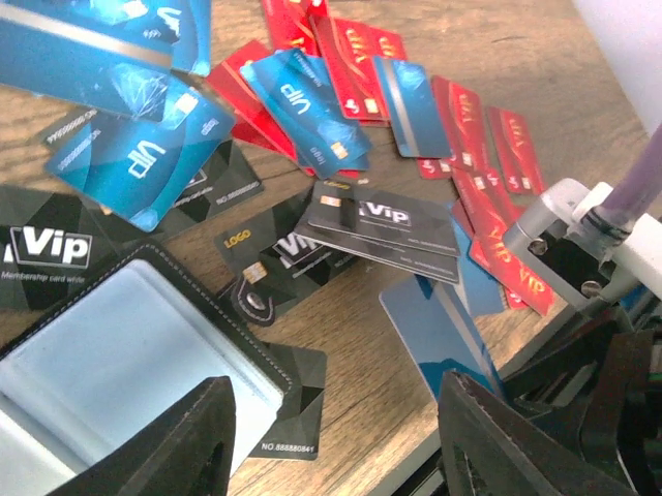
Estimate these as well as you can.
Compared with the spot now at the image centre, does the card holder located at <114, 355> slip out of the picture earlier or later when the camera turns right? Format: JSON
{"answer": "earlier"}
If this photo were mirrored side-to-side, on which side of centre would the small silver screw located at <539, 247> be: left or right? Format: JSON
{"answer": "left"}
On a centred gripper, which side is a bumper pad against the small silver screw located at <539, 247> least needed, left or right? Format: JSON
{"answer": "left"}
